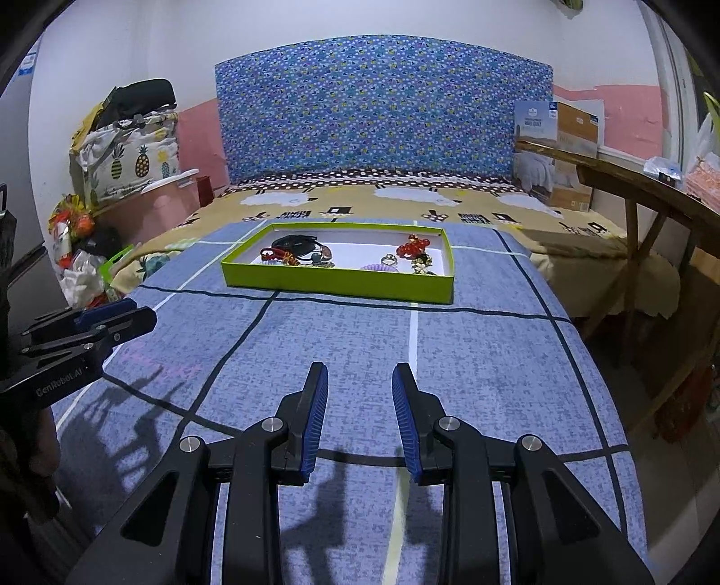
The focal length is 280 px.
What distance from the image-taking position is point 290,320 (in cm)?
26.3

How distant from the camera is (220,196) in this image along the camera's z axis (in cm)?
121.0

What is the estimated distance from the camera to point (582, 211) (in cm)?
97.6

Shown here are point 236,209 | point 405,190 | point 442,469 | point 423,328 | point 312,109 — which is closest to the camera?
point 442,469

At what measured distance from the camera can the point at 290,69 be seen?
1.067 metres

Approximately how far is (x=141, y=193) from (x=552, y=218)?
1630mm

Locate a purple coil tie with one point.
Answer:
[381,267]

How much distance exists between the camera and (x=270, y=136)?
129.7 cm

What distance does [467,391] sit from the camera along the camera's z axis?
0.613 ft

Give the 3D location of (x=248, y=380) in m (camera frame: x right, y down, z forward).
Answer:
(-0.087, 0.062, 0.201)

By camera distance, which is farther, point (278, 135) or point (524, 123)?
point (278, 135)

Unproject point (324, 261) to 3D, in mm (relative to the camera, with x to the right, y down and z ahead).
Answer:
(-46, -55, 371)

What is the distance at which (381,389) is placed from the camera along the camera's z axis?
19.5cm

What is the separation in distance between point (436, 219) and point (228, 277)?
61.0cm

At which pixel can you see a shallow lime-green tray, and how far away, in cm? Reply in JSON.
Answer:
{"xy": [338, 284], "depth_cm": 29.4}

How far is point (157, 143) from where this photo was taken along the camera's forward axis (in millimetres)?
793

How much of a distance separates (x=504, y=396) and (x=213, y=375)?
0.760 feet

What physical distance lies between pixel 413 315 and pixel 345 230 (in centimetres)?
20.7

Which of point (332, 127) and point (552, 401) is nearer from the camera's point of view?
point (552, 401)
